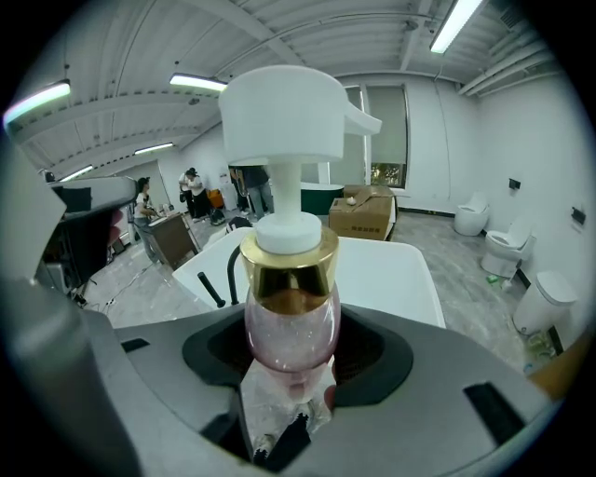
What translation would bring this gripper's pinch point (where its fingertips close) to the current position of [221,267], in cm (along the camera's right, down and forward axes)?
(-57.5, 18.5, 85.5)

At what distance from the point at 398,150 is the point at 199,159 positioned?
18.598 ft

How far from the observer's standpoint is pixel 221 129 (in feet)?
10.233

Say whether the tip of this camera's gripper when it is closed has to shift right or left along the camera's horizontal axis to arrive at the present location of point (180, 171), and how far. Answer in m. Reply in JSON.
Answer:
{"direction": "left", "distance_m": 4.819}

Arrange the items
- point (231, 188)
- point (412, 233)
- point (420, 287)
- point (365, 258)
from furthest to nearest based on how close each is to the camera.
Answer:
point (231, 188) > point (412, 233) > point (365, 258) > point (420, 287)

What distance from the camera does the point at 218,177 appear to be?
3976 millimetres

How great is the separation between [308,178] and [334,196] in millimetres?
998

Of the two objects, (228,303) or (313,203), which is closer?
(228,303)

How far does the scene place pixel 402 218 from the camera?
2.240 metres

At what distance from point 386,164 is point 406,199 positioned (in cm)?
80.7

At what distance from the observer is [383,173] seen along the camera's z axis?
243.5 centimetres

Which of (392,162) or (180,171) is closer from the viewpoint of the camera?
(392,162)

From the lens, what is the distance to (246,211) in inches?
137.77

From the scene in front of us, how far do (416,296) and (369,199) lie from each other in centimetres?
125.8

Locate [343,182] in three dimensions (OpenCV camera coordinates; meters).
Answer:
(0.950, -1.158, 2.831)

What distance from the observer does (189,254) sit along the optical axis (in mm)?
1793

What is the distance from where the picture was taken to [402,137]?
191.7 centimetres

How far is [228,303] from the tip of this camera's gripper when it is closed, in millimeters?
601

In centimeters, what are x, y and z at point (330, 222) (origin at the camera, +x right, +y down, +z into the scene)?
(40.1, -17.8, 176.8)

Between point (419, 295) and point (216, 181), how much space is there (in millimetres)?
5275

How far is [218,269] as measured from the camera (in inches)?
37.09

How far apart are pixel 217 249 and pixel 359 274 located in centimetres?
102.7

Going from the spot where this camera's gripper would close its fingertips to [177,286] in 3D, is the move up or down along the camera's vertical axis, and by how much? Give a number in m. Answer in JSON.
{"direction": "down", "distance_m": 0.574}

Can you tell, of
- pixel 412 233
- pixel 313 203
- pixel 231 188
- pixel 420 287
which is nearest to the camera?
pixel 420 287

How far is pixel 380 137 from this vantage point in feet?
6.870

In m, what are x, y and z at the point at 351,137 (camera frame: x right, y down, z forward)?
(1.020, -1.911, 2.300)

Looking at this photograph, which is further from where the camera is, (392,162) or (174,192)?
(174,192)
